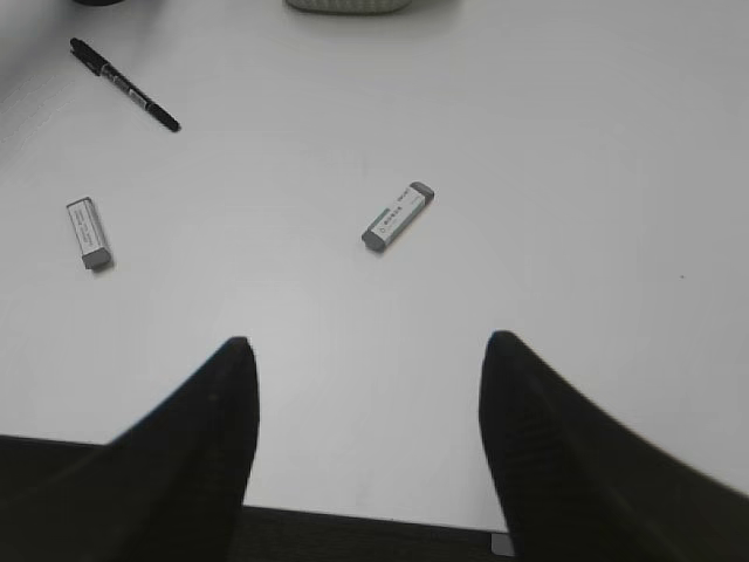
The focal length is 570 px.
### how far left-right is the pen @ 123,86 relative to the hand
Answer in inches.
left 7.4

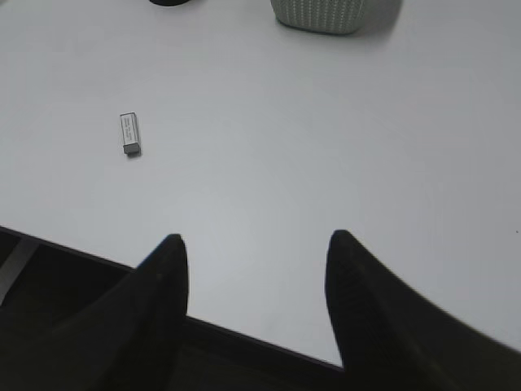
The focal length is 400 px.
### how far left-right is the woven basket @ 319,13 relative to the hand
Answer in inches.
right 3.3

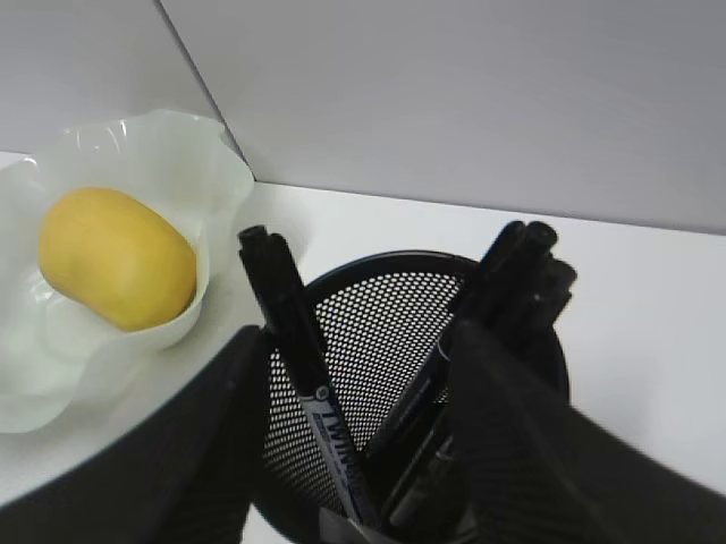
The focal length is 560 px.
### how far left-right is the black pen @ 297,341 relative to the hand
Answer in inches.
left 0.5

